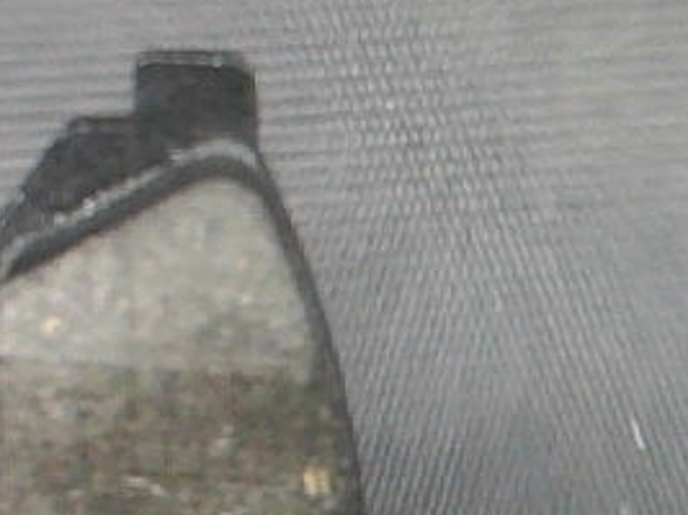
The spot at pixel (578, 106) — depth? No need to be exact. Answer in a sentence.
From the viewpoint of this photo, the spot at pixel (578, 106) is 186 mm away.

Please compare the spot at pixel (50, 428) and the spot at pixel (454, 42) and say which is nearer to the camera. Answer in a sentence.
Of the spot at pixel (454, 42) and the spot at pixel (50, 428), the one nearer the lens is the spot at pixel (50, 428).

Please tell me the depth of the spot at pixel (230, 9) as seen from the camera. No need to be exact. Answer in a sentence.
From where the picture was taken, the spot at pixel (230, 9) is about 174 mm away.

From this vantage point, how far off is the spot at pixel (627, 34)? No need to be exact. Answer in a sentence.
From the viewpoint of this photo, the spot at pixel (627, 34) is 186 mm away.

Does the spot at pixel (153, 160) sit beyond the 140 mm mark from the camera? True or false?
false

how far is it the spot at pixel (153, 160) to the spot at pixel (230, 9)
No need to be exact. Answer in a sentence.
Measured in 3D, the distance from the spot at pixel (153, 160) to the spot at pixel (230, 9) is 72 mm.

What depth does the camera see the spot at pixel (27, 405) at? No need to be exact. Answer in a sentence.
The distance between the lens and the spot at pixel (27, 405) is 105 mm.

